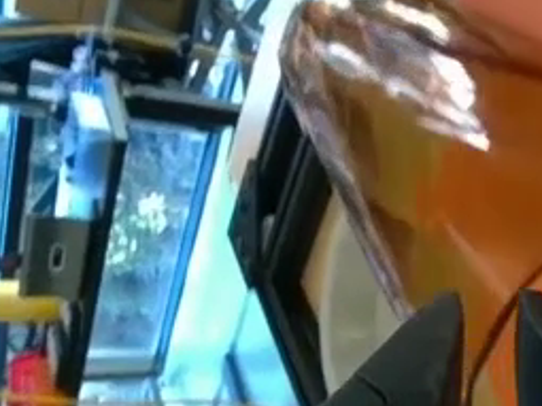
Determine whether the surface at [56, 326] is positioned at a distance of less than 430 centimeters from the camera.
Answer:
yes
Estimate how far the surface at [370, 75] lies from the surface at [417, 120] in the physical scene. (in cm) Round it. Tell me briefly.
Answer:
Straight line: 2 centimeters.
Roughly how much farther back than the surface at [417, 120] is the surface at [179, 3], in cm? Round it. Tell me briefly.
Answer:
It's 223 centimeters deeper.
